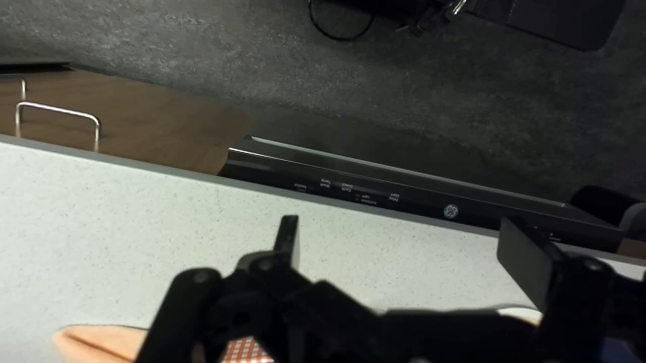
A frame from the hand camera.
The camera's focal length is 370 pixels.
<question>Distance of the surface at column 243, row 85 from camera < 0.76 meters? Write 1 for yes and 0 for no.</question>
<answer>0</answer>
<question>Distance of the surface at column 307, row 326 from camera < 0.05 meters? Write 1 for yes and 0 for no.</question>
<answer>0</answer>
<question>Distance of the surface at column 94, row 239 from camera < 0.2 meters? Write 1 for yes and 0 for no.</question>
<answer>0</answer>
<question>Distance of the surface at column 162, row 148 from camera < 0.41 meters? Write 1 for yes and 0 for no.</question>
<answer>0</answer>
